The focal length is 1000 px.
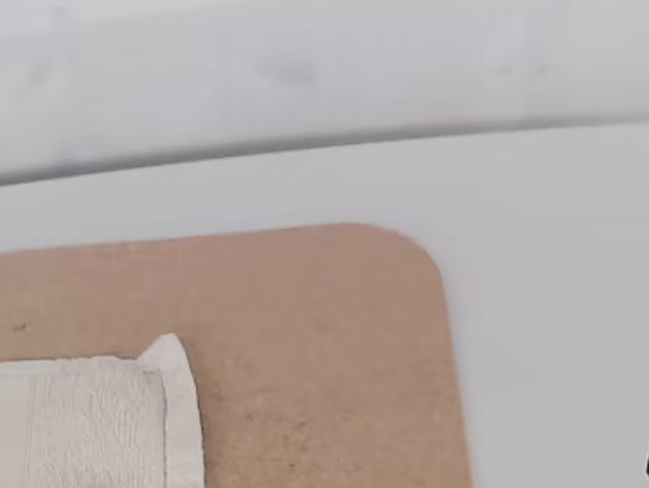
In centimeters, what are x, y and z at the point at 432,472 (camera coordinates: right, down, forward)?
(3.7, 7.7, 32.8)

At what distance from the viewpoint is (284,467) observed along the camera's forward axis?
0.34 metres

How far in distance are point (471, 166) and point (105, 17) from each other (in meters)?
0.39

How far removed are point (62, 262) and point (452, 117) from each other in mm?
456

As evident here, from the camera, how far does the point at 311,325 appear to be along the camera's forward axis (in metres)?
0.38

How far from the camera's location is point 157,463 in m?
0.34

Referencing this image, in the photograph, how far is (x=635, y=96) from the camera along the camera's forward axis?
78.3 cm

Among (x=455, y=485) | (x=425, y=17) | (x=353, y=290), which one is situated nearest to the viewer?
(x=455, y=485)

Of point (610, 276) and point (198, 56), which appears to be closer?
point (610, 276)

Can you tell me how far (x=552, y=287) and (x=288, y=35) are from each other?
41.4 centimetres

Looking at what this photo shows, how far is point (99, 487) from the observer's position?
1.095 feet

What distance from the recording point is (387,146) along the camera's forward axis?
0.47 m

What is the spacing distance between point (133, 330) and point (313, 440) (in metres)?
0.09

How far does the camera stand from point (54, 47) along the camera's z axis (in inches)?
29.40

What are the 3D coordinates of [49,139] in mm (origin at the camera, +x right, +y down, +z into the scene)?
(-233, -90, 811)

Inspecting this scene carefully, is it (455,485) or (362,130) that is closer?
(455,485)

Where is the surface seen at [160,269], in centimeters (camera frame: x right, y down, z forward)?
(-6.8, 1.0, 40.7)

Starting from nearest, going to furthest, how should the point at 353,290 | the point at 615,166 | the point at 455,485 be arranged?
the point at 455,485 → the point at 353,290 → the point at 615,166

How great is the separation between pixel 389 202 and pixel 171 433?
0.15 metres

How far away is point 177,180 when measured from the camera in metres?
0.47

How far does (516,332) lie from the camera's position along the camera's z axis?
37.7 centimetres

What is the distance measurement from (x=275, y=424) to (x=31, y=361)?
0.10 m
